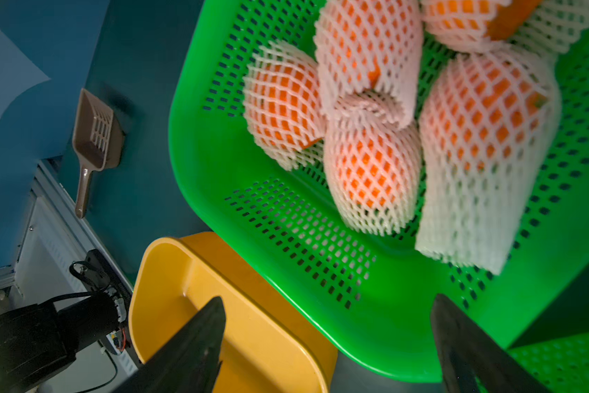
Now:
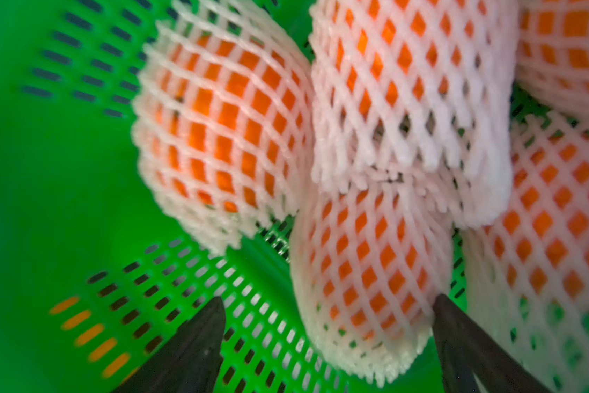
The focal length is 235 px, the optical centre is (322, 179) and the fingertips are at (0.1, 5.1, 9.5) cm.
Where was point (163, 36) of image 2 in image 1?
[251, 70]
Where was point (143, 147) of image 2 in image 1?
[250, 119]
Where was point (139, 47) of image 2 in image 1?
[240, 79]
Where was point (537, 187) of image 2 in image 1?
[441, 97]
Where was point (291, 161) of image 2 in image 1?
[314, 113]
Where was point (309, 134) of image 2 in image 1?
[321, 99]
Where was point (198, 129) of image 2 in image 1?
[271, 104]
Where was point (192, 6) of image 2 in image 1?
[260, 53]
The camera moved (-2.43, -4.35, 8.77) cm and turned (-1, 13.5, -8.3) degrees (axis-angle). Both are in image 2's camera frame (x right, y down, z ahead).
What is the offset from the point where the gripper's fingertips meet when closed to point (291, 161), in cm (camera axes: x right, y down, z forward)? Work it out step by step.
Match in image 1: (314, 113)
Lens distortion: small, but non-square pixels can throw off triangulation
Depth ~ 8.7 cm
Right of the camera = (x - centre x) * depth / focal length = (291 - 322) * 8.7 / 235 = -1.1 cm
Down from the camera = (y - centre y) * depth / focal length = (161 - 179) * 8.7 / 235 = -0.7 cm
Offset = (right, down, depth) - fingertips = (-1.1, -0.7, 8.7) - (0.1, 5.1, 9.5) = (-1.2, -5.8, -0.8) cm
Is that point where the fingertips would close? no
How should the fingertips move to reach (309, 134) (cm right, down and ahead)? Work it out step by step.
Match in image 1: (321, 99)
Lens distortion: small, but non-square pixels can throw off triangulation
Depth ~ 9.0 cm
Right of the camera = (x - centre x) * depth / focal length = (309 - 322) * 9.0 / 235 = -0.5 cm
Down from the camera = (y - centre y) * depth / focal length = (134 - 179) * 9.0 / 235 = -1.7 cm
Offset = (right, down, depth) - fingertips = (-0.5, -1.7, 9.0) - (0.1, 5.1, 9.5) = (-0.6, -6.8, -0.5) cm
Is that point where the fingertips would close? no
